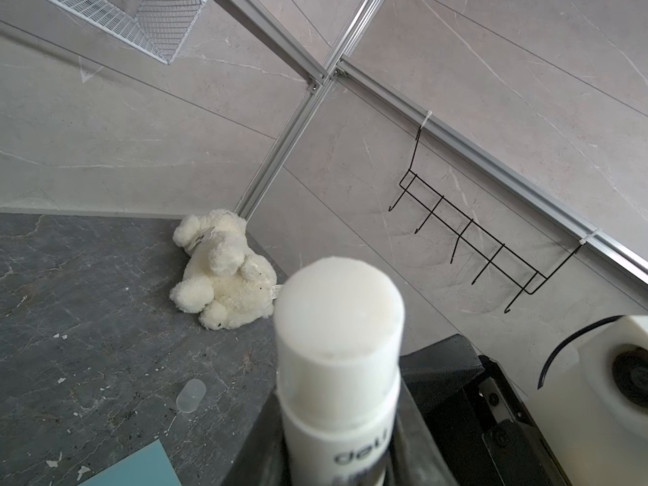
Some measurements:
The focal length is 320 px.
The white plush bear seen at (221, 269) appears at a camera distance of 0.483 m.
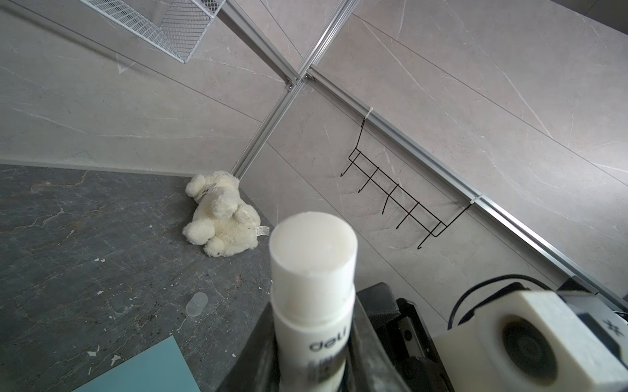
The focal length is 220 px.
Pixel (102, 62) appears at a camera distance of 0.387 m.
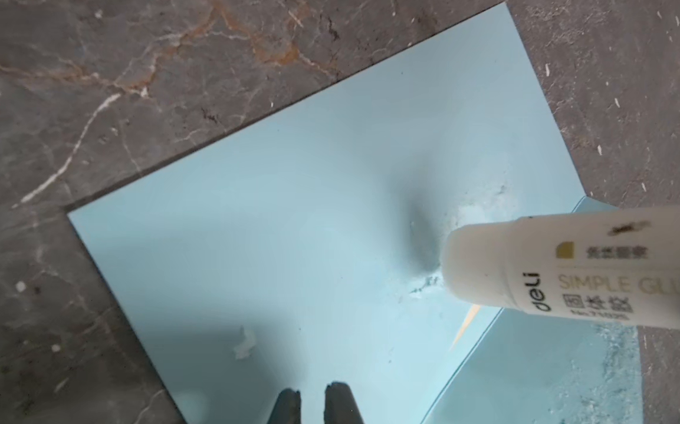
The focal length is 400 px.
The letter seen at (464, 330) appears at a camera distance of 0.159 m.
